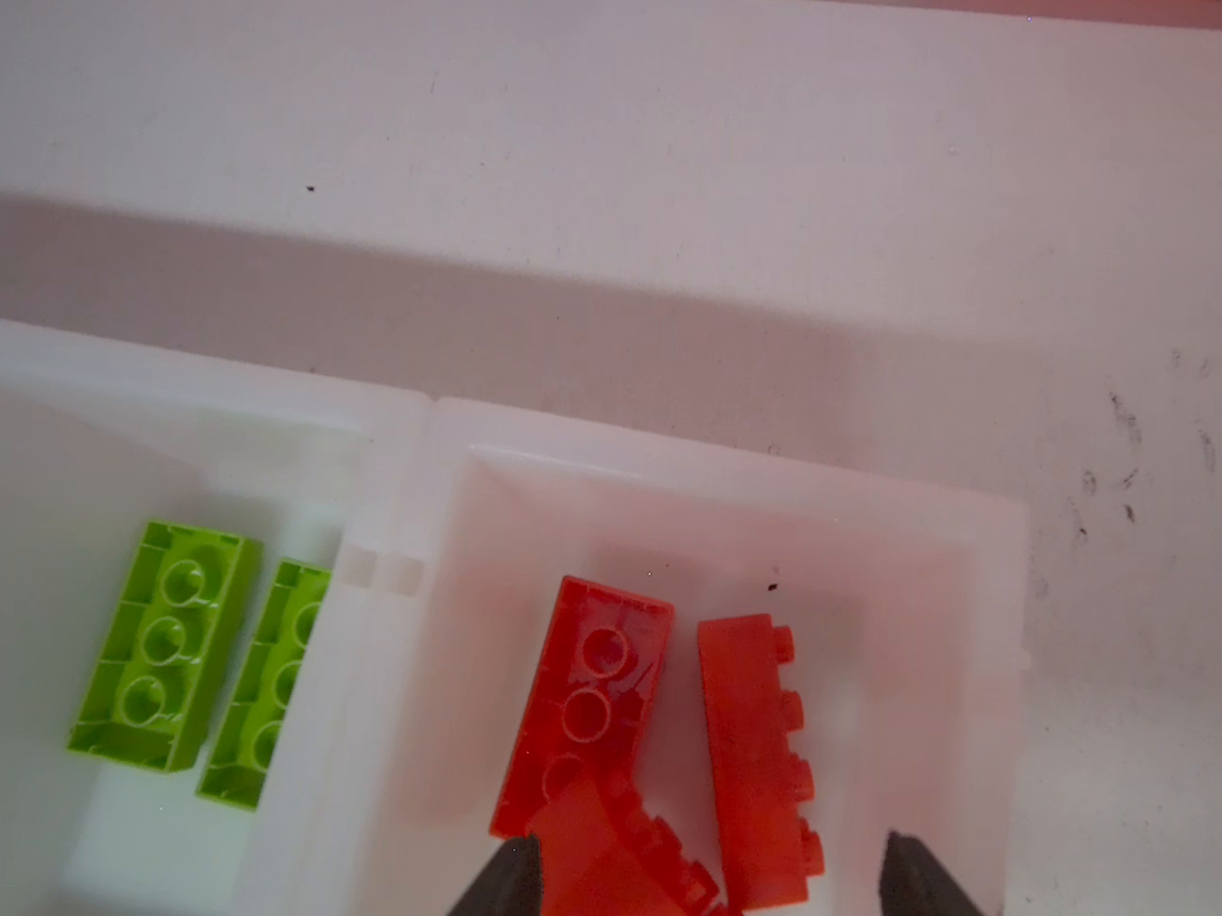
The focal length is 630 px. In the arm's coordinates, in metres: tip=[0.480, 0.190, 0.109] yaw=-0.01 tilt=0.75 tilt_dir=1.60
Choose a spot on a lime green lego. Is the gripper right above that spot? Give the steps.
Lime green lego: pixel (146, 711)
Going straight down, the gripper lands at: (706, 807)
Error right in the image ≈ -0.162 m
Error up in the image ≈ 0.022 m
Image right, in the arm's axes = (cos(yaw), sin(yaw)) = (cos(-0.01), sin(-0.01)) = (1.000, -0.010)
Image up, in the arm's axes = (-sin(yaw), cos(yaw)) = (0.010, 1.000)
Move = error right * image right + error up * image up = -0.162 * (1.000, -0.010) + 0.022 * (0.010, 1.000) = (-0.162, 0.024) m
Target = tip + move = (0.480, 0.190) + (-0.162, 0.024) = (0.318, 0.214) m
Distance to move = sqrt((-0.162)^2 + 0.024^2) = 0.164 m
Lined up (within 0.02 m)? 0.164 >= 0.02, so no
